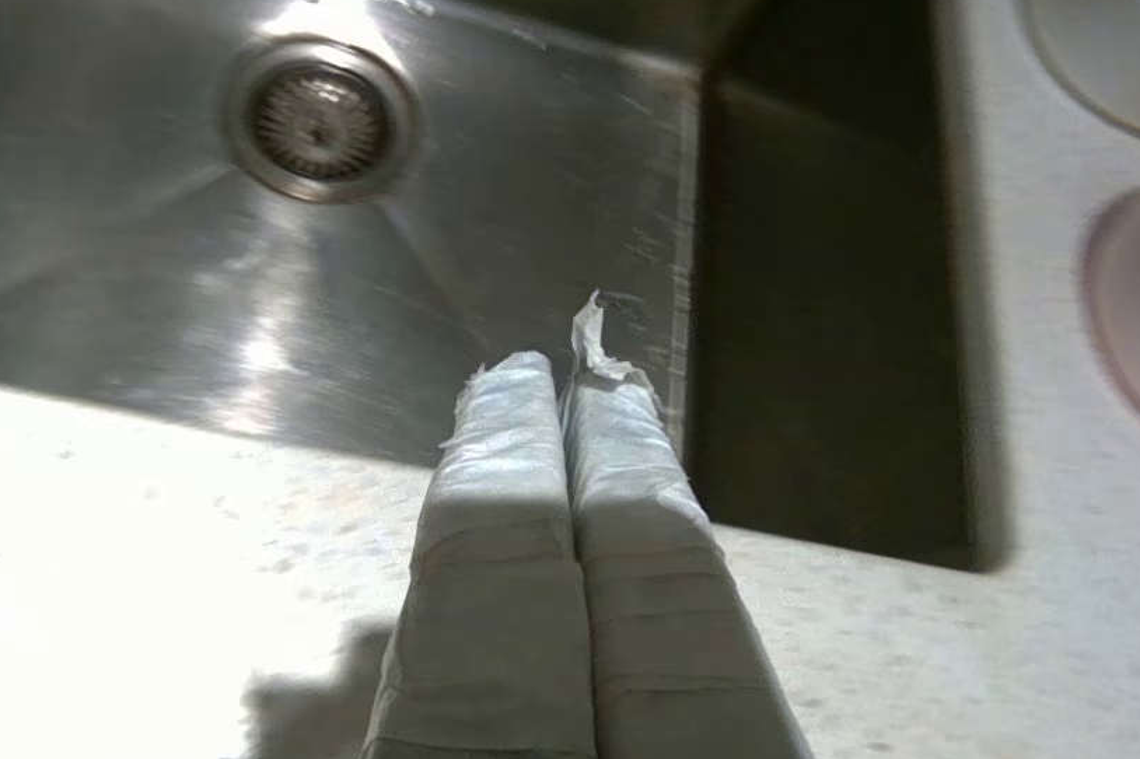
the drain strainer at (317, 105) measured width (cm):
11.0
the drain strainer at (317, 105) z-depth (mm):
556
